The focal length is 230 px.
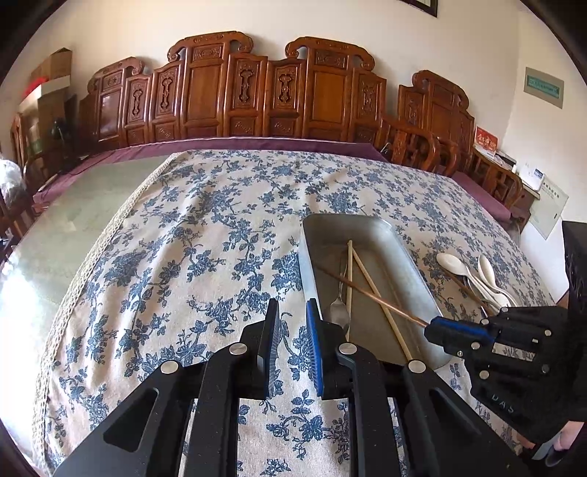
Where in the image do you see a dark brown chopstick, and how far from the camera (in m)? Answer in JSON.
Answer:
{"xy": [367, 293], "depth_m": 0.253}

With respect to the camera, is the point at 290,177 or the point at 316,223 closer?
the point at 316,223

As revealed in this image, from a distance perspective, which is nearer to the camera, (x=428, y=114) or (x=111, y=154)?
(x=111, y=154)

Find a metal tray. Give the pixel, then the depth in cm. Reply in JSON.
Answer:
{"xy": [391, 255], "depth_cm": 27.7}

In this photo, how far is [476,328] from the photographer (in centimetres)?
11.9

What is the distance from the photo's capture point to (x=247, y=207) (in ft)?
1.231

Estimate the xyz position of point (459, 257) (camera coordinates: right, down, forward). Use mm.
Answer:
(306, 15, 333)

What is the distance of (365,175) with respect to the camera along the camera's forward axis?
0.541 meters

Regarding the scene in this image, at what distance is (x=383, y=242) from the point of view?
0.294 m

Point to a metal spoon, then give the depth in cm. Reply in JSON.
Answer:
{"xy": [339, 312], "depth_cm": 22.6}

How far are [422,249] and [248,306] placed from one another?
293mm

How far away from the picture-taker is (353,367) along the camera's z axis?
0.070 metres

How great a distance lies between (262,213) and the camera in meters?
0.359

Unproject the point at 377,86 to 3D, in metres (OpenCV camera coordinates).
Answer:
(0.501, -0.968, 1.010)

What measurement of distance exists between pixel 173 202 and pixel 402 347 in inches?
16.69

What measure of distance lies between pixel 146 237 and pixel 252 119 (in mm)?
1058

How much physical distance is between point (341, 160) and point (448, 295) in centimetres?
47.7

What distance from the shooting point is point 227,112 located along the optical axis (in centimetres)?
104.9

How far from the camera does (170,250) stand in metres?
0.274
